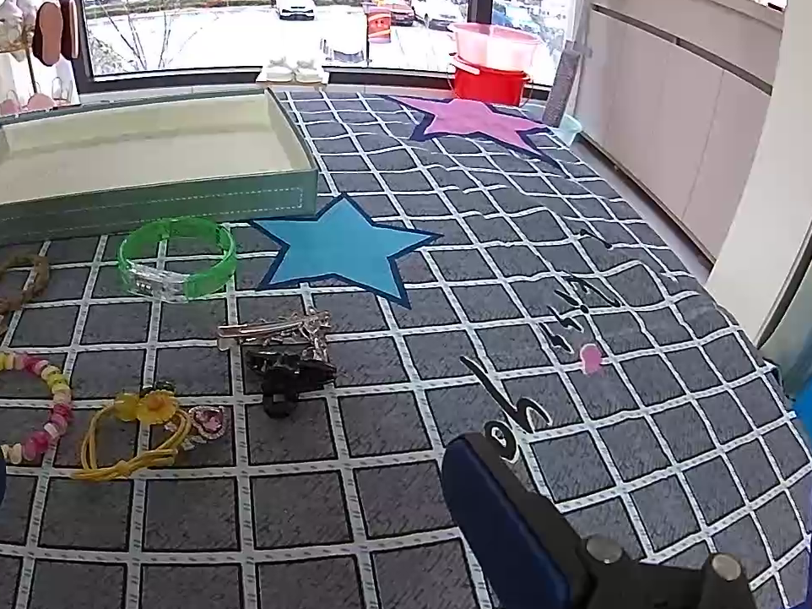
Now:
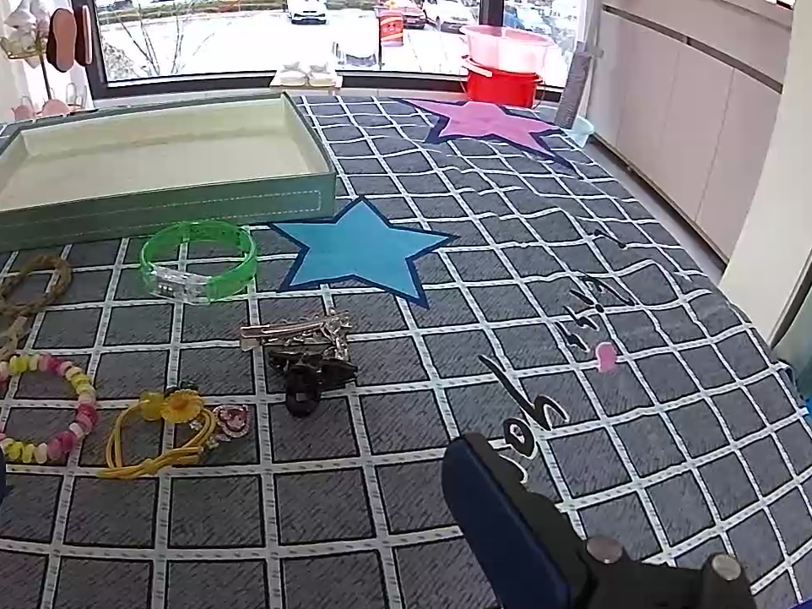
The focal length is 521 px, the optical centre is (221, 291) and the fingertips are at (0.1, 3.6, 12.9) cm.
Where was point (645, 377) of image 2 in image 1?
[630, 380]
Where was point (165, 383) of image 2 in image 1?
[141, 383]
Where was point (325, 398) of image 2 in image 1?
[303, 399]
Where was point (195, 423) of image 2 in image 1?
[170, 424]
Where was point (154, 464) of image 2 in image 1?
[128, 466]
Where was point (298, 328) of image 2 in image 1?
[276, 328]
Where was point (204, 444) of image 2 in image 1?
[179, 446]
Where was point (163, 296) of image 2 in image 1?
[141, 294]
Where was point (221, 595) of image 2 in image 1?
[196, 599]
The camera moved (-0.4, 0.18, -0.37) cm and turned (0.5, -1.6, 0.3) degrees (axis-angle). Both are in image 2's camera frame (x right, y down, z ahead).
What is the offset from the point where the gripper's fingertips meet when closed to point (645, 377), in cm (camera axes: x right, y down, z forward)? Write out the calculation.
Same point in image 1: (630, 380)
Lens distortion: too large to triangulate
Estimated depth ≈ 21.4 cm
Right of the camera ≈ 23.5 cm
Down from the camera ≈ 4.8 cm
Offset = (right, down, depth) - fingertips = (23.5, 4.8, 21.4) - (0.1, 3.6, 12.9) = (23.4, 1.2, 8.5) cm
Is that point where the fingertips would close? no
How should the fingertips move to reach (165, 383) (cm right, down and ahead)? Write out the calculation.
Same point in image 1: (141, 383)
Lens distortion: small
Corrected for the turn = (141, 383) rotated by (-0.5, 1.6, -0.3) degrees = (156, 388)
Disparity in x = 156 - 165 = -9 px, too small to triangulate
Estimated depth ≈ 25.3 cm
Right of the camera = (x - centre x) · depth / focal length = (165 - 221) · 25.3 / 521 = -2.7 cm
Down from the camera = (y - centre y) · depth / focal length = (383 - 291) · 25.3 / 521 = 4.5 cm
Offset = (right, down, depth) - fingertips = (-2.7, 4.5, 25.3) - (0.1, 3.6, 12.9) = (-2.8, 0.9, 12.4) cm
Is that point where the fingertips would close? no
